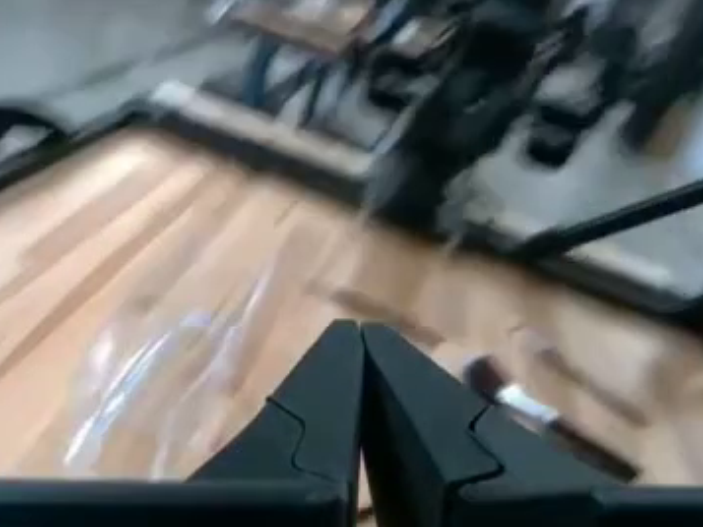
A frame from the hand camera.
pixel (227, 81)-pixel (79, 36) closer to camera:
pixel (227, 81)
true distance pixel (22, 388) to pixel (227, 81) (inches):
79
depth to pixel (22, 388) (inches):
15
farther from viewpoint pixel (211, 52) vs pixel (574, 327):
pixel (211, 52)
